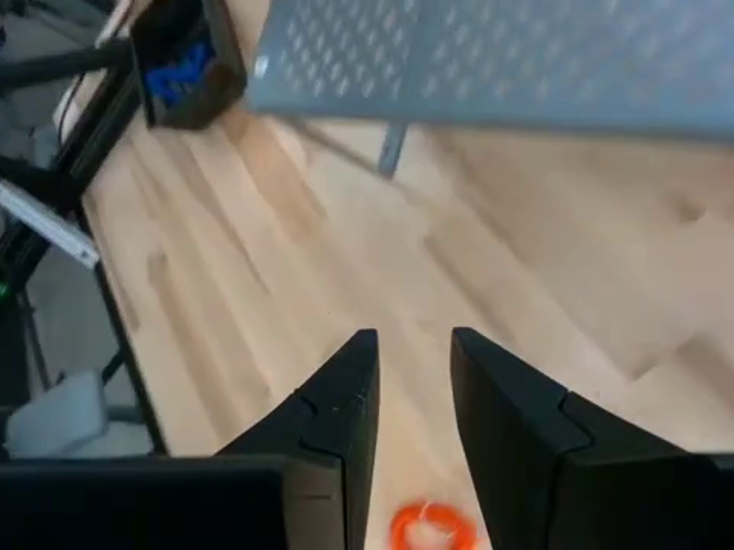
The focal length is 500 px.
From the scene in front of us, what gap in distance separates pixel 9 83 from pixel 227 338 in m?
0.397

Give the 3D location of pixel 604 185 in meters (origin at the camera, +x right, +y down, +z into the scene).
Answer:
(0.144, -0.054, 0.297)

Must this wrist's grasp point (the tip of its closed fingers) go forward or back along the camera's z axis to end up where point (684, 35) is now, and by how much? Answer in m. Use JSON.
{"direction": "forward", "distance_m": 0.046}

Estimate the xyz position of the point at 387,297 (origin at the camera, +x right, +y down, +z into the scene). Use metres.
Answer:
(0.016, 0.016, 0.374)

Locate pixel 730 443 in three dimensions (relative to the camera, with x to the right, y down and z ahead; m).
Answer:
(0.184, 0.086, 0.246)

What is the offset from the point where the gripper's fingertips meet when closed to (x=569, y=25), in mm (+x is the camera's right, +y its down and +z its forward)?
(61, -109, 69)

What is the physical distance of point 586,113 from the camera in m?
0.171

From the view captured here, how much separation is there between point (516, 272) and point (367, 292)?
116 mm

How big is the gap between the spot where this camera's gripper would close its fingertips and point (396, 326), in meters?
0.259

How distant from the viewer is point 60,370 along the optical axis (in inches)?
25.53

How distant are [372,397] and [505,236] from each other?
0.864ft

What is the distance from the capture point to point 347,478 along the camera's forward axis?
0.061 m

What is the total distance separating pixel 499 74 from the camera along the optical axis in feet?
0.631

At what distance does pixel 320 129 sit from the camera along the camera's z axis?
434 mm

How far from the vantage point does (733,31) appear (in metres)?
0.148

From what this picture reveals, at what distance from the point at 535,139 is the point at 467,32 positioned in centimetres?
14.0

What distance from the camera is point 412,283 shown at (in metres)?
0.363

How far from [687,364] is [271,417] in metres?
0.268

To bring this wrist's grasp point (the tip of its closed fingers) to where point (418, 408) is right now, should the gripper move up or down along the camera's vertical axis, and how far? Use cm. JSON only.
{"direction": "down", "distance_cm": 7.6}

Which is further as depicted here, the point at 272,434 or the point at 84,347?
the point at 84,347

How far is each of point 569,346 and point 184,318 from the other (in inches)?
14.69

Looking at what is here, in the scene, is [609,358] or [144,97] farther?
[144,97]

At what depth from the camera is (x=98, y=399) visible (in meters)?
0.573

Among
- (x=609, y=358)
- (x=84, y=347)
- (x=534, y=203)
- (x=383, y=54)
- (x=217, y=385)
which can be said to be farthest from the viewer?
(x=84, y=347)

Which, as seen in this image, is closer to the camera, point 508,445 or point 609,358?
point 508,445

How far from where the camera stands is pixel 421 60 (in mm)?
215

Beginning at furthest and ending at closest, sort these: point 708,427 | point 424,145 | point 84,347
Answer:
point 84,347 → point 424,145 → point 708,427
